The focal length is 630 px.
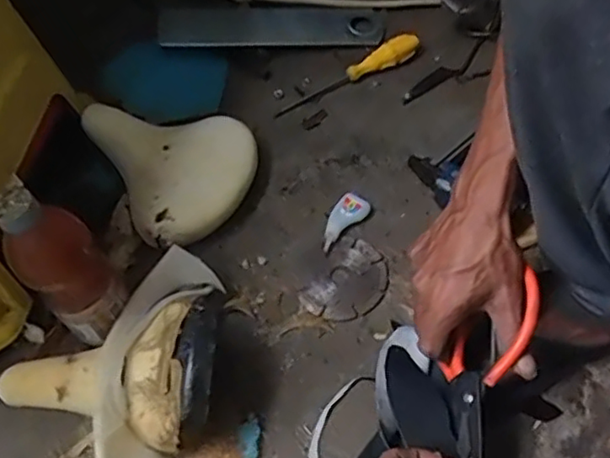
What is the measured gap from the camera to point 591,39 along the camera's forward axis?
0.289 metres

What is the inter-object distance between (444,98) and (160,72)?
14.87 inches

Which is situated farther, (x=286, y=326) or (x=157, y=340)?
(x=286, y=326)

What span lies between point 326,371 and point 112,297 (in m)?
0.219

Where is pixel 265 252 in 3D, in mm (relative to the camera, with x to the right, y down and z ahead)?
(-44, 26, 707)

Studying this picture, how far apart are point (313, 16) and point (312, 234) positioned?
0.366 meters

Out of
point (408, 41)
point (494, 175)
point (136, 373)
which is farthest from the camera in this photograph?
point (408, 41)

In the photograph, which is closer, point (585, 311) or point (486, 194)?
point (486, 194)

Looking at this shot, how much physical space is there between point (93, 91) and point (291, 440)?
1.809 ft

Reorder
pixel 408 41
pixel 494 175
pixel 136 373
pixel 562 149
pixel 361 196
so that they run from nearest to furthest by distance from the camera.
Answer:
pixel 562 149, pixel 494 175, pixel 136 373, pixel 361 196, pixel 408 41

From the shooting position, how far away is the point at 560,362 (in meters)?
0.609

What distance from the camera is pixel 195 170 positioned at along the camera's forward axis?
70.8 cm

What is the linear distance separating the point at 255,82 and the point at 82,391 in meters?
0.456

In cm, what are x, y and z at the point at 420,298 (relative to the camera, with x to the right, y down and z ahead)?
(9.7, 5.8, 52.5)

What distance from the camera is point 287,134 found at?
2.622 ft

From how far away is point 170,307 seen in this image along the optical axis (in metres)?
0.593

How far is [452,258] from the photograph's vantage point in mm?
499

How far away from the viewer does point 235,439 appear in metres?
0.586

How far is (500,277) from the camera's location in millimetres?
493

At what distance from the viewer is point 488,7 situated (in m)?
0.849

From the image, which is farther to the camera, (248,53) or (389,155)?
(248,53)

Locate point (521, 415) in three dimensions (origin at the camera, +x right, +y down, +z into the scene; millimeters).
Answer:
(204, 176, 593)

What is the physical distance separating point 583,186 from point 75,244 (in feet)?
1.278
